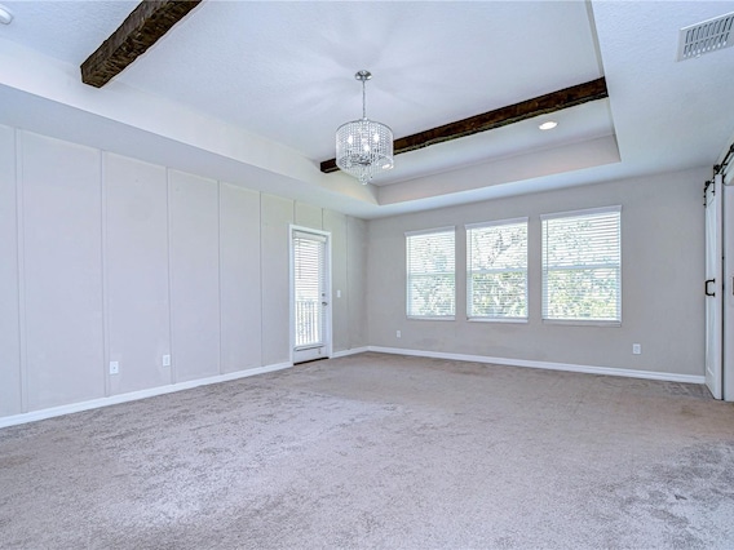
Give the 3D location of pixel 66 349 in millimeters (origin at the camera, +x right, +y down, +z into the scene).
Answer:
(-2807, 693, 3665)

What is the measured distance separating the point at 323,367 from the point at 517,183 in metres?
3.70

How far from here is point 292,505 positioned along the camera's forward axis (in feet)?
6.65

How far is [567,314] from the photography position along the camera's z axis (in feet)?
18.1

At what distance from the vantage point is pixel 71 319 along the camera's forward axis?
146 inches

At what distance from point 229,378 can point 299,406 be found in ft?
5.31

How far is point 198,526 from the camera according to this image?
6.06ft

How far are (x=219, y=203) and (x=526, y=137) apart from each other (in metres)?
3.80

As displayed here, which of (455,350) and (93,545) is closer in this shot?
(93,545)

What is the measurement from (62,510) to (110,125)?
9.52 ft

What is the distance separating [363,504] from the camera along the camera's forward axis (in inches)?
80.3

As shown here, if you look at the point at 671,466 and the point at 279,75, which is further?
the point at 279,75

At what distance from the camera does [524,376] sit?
5118mm

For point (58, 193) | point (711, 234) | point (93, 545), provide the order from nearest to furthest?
point (93, 545) < point (58, 193) < point (711, 234)

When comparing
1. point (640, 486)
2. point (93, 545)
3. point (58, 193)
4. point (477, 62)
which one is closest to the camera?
point (93, 545)

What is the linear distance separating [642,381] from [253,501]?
4750mm

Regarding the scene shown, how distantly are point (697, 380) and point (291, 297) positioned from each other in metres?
5.24

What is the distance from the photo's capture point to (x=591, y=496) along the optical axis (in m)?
2.11

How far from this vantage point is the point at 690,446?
2.80 m

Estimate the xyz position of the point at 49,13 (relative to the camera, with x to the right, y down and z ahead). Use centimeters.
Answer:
(-201, -165, 248)

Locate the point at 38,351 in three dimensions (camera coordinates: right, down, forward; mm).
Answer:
(-2930, 684, 3491)

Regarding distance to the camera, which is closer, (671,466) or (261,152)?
(671,466)

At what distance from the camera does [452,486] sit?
2.23 meters
